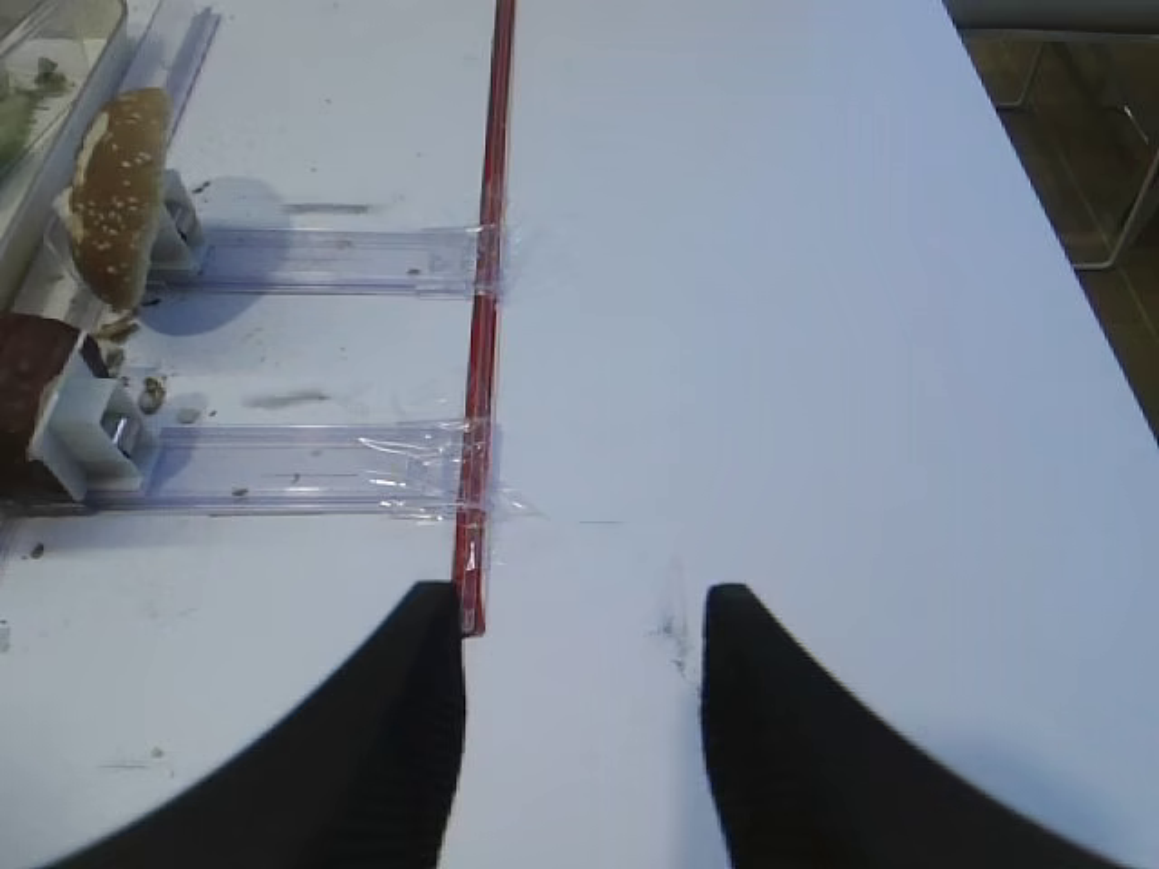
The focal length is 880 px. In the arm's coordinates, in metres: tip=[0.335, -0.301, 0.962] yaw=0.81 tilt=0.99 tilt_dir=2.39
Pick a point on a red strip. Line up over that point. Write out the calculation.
Red strip: at (486, 328)
Spot straight below the gripper: (582, 856)
Offset right in the picture ≈ -0.043 m
Offset up in the picture ≈ 0.202 m
Picture right, in the arm's axes = (cos(yaw), sin(yaw)) = (cos(0.81), sin(0.81)) = (0.689, 0.724)
Picture up, in the arm's axes = (-sin(yaw), cos(yaw)) = (-0.724, 0.689)
Move = offset right × picture right + offset up × picture up = -0.043 × (0.689, 0.724) + 0.202 × (-0.724, 0.689) = (-0.176, 0.108) m
Target = tip + move = (0.335, -0.301) + (-0.176, 0.108) = (0.159, -0.193) m
Distance to move = √((-0.176)² + 0.108²) = 0.206 m
Lined up to begin with (within 0.02 m)? 0.206 ≥ 0.02, so no
